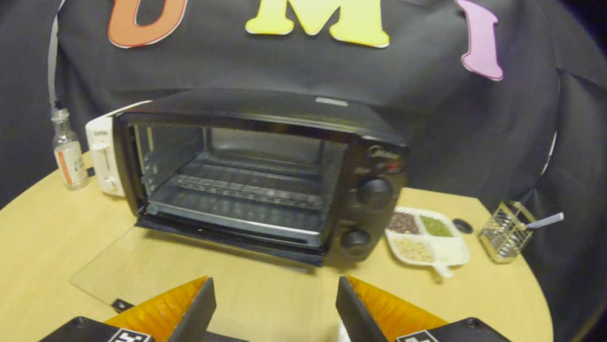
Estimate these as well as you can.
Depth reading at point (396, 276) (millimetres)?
295
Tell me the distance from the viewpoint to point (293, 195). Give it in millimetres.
388
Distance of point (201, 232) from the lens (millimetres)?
288
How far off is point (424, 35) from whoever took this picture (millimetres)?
498
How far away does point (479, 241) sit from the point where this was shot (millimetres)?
381
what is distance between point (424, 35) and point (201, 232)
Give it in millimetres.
701
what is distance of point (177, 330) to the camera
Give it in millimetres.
73
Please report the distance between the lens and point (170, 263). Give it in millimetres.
262
